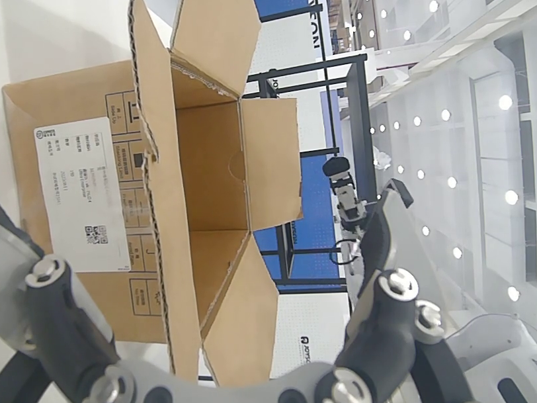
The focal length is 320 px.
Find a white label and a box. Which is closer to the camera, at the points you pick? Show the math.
White label: at (78, 175), depth ≈ 26.5 cm
Box: at (149, 132), depth ≈ 12.4 cm
Comparison: 12.4 < 26.5
Answer: box
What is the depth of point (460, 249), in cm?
500.4
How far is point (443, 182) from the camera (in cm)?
518.2
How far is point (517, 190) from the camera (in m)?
3.97
